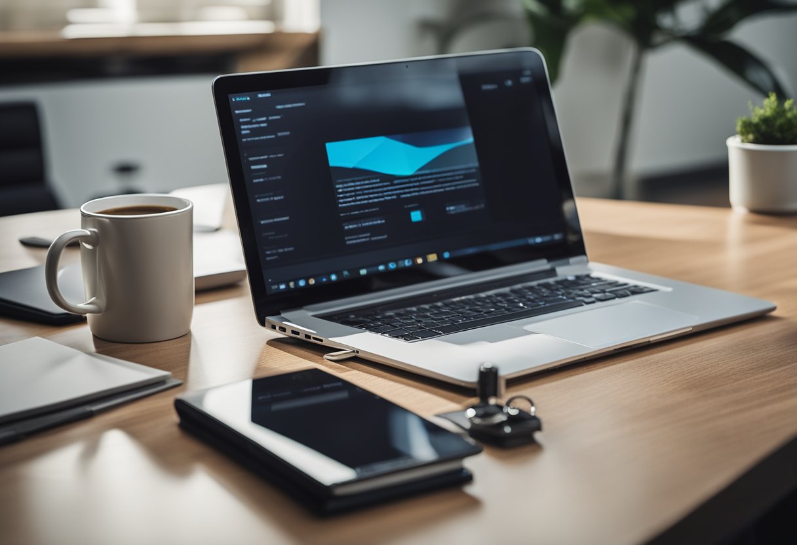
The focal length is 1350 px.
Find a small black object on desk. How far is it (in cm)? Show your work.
Location: (497, 414)
Opposite edges: (476, 403), (533, 434)
Span in pixels = √((533 - 476)² + (434 - 403)²) = 65 px
Physical span ≈ 3.8 cm
Distance from the camera = focal length · physical span / span in pixels = 1350 · 3.8 / 65 = 78.9 cm
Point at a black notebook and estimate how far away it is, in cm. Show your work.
Location: (325, 438)
Opposite edges: (174, 405), (468, 471)
Span in pixels = √((468 - 174)² + (471 - 405)²) = 301 px
Physical span ≈ 16.8 cm
Distance from the camera = focal length · physical span / span in pixels = 1350 · 16.8 / 301 = 75.3 cm
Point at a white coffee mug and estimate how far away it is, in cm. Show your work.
Location: (132, 267)
Opposite edges: (131, 342), (132, 195)
Span in pixels = √((132 - 131)² + (342 - 195)²) = 147 px
Physical span ≈ 10.2 cm
Distance from the camera = focal length · physical span / span in pixels = 1350 · 10.2 / 147 = 93.7 cm
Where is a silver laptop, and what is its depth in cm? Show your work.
Location: (432, 220)
Opposite edges: (221, 128), (767, 312)
Span in pixels = √((767 - 221)² + (312 - 128)²) = 576 px
Physical span ≈ 43.8 cm
Distance from the camera = focal length · physical span / span in pixels = 1350 · 43.8 / 576 = 102.7 cm
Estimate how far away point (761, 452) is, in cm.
77.1
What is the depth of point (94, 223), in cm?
92.5
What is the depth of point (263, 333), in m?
0.98
